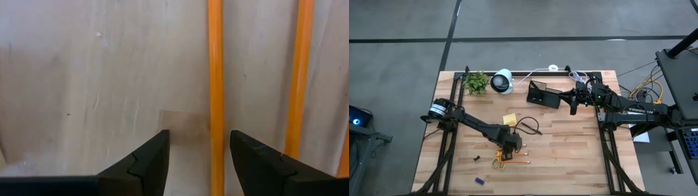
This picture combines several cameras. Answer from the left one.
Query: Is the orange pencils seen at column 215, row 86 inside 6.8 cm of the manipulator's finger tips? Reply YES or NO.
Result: YES.
